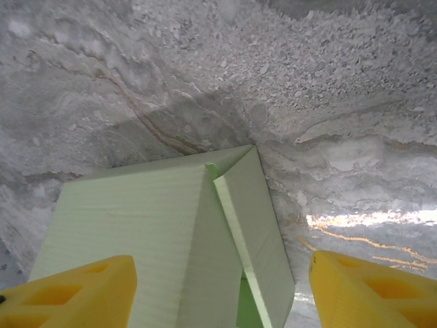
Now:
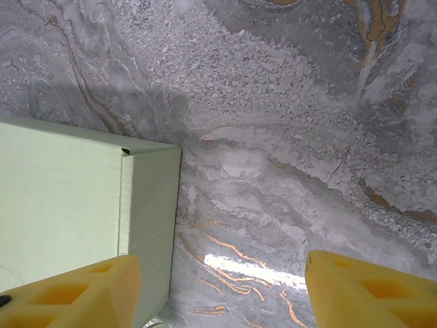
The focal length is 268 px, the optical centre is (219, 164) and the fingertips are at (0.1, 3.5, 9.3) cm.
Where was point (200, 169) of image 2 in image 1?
[303, 172]
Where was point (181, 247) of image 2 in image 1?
[304, 250]
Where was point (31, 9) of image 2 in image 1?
[76, 71]
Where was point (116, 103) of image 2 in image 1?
[189, 132]
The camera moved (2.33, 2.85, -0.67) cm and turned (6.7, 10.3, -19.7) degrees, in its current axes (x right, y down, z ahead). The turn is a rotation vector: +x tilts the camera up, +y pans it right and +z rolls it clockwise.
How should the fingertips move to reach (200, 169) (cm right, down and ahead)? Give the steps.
Same point in image 1: (303, 172)
Lens distortion: small
Corrected for the turn = (303, 172) rotated by (-6.7, -10.3, 19.7) degrees = (241, 222)
Disparity in y = 222 − 169 = 53 px
Pixels from centre = 222 − 164 = 58 px
Depth = (focal length × move down − pixels from centre × move ahead) ÷ disparity = (268 × 2.85 − 58 × (-0.67)) ÷ 53 = (763.8 − (-38.86)) ÷ 53 = 802.66 ÷ 53 = 15.1 cm
Right of the camera = (x − centre x) × depth ÷ focal length = (200 − 219) × 15.1 ÷ 268 = -1.1 cm
Down from the camera = (y − centre y) × depth ÷ focal length = (169 − 164) × 15.1 ÷ 268 = 0.3 cm
From the fingertips = (right, down, depth) − fingertips = (-1.1, 0.3, 15.1) − (0.1, 3.5, 9.3) = (-1.2, -3.2, 5.8) cm
Between the fingers? no
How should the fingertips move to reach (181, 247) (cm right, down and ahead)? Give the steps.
Same point in image 1: (304, 250)
Lens distortion: small
Corrected for the turn = (304, 250) rotated by (-6.7, -10.3, 19.7) degrees = (218, 299)
Disparity in y = 299 − 247 = 52 px
Pixels from centre = 299 − 164 = 135 px
Depth = (focal length × move down − pixels from centre × move ahead) ÷ disparity = (268 × 2.85 − 135 × (-0.67)) ÷ 52 = (763.8 − (-90.45)) ÷ 52 = 854.25 ÷ 52 = 16.4 cm
Right of the camera = (x − centre x) × depth ÷ focal length = (181 − 219) × 16.4 ÷ 268 = -2.3 cm
Down from the camera = (y − centre y) × depth ÷ focal length = (247 − 164) × 16.4 ÷ 268 = 5.1 cm
From the fingertips = (right, down, depth) − fingertips = (-2.3, 5.1, 16.4) − (0.1, 3.5, 9.3) = (-2.4, 1.6, 7.1) cm
Between the fingers? no
